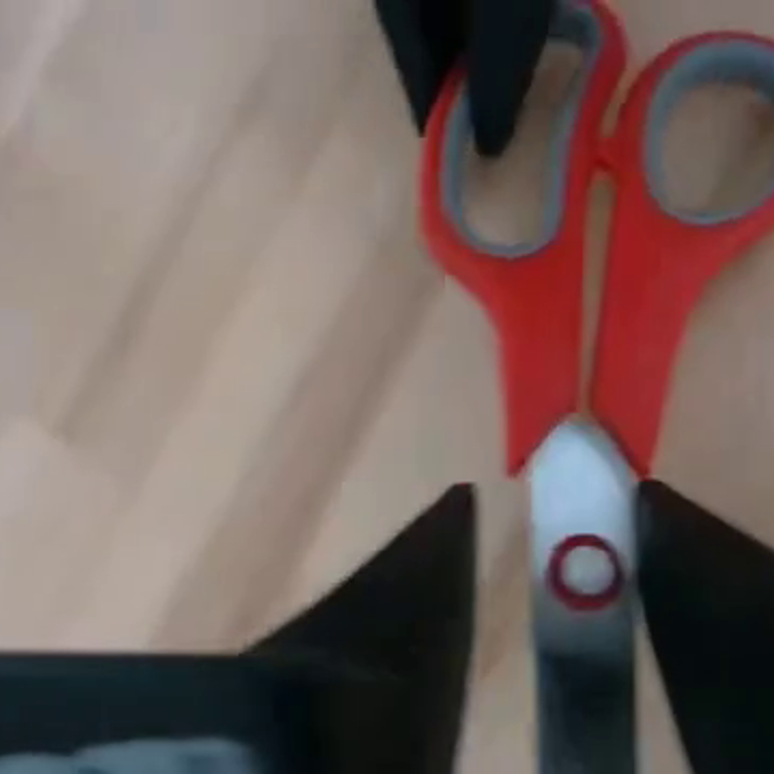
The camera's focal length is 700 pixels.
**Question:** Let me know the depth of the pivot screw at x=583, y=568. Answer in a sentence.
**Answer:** The pivot screw at x=583, y=568 lies at roughly 4 inches from the camera.

